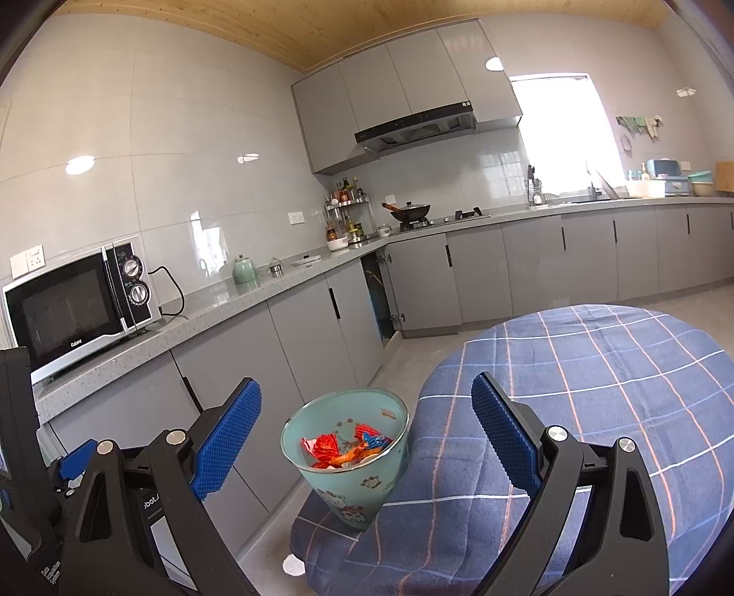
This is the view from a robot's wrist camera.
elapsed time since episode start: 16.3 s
What's the camera depth reading for the surface at x=391, y=325? A rough figure will do. Use a full sentence.
From the lens, the surface at x=391, y=325 is about 2.2 metres away.

Which one is more in the foreground, the blue checked tablecloth located at x=596, y=366 or the surface at x=191, y=233? Use a full sentence.
The blue checked tablecloth located at x=596, y=366 and the surface at x=191, y=233 differ in depth, and the closer of them is the blue checked tablecloth located at x=596, y=366.

From where this photo was taken, how far away is the surface at x=253, y=88? A rough figure will do. Use a full sentence.
In this image, the depth of the surface at x=253, y=88 is roughly 1.6 metres.

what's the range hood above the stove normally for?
It pulls away smoke, steam and cooking smells.

What's the range from the camera to the surface at x=365, y=231? A rough figure will do. Use a full sentence.
From where the picture was taken, the surface at x=365, y=231 is about 2.6 metres away.

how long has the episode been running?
It has been running for 16.3 s.

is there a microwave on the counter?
Yes, there's a microwave on the left end of the counter.

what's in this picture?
A kitchen with grey cabinets, a microwave, a stove under a range hood, a cloth-covered table and a bin with colorful wrappers in it, with black and blue gripper fingers in front.

